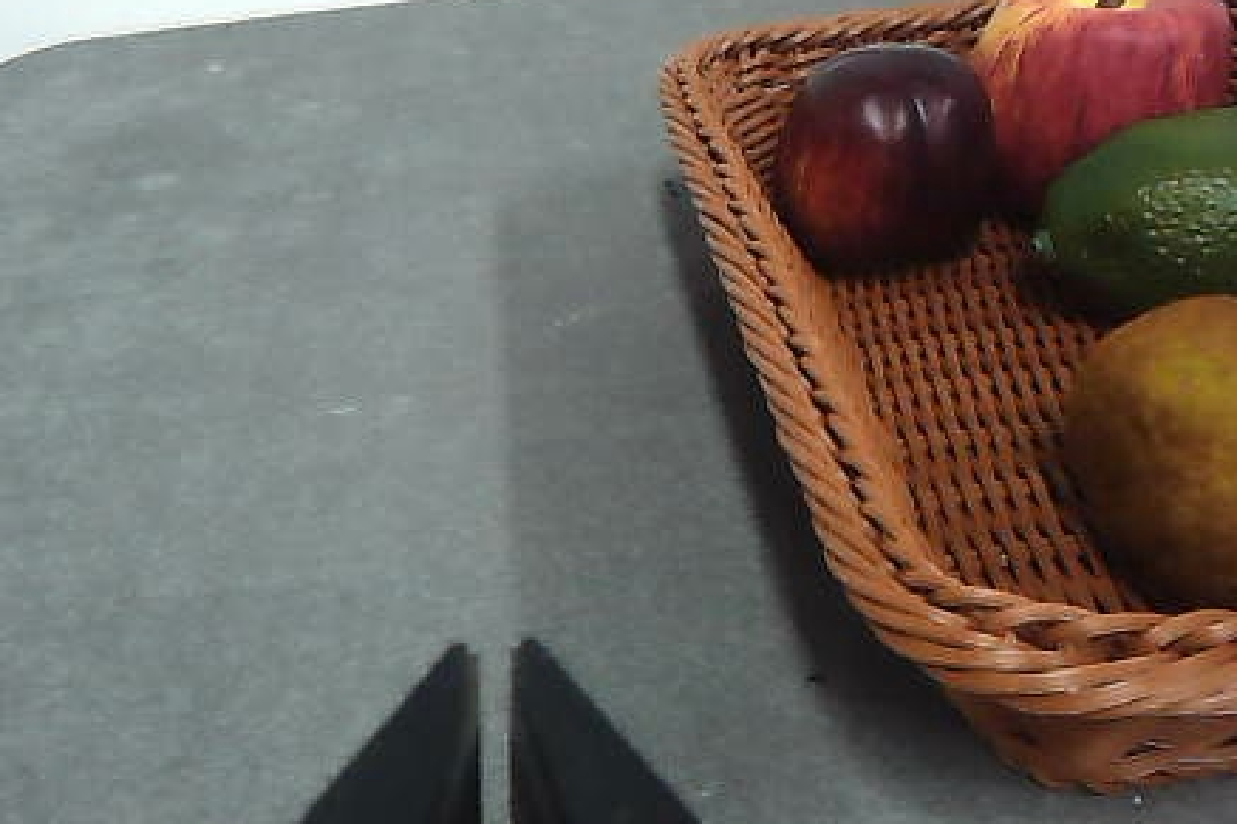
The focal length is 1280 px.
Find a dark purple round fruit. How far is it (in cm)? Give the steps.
Position in the image: (887, 154)
Edge pixels: (859, 50), (905, 263)
Size in the image = sqrt((905 - 859)**2 + (263 - 50)**2) = 218 px
True size ~ 6.3 cm
Depth = focal length * true size / size in the image = 1280 * 6.3 / 218 = 37.0 cm
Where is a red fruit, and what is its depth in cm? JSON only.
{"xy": [1099, 63], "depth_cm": 35.3}
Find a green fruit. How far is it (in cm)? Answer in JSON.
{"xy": [1212, 202], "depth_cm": 31.4}
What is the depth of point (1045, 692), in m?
0.19
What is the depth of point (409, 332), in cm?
41.2
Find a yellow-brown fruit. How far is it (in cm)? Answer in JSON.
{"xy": [1227, 451], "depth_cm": 24.3}
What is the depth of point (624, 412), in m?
0.36
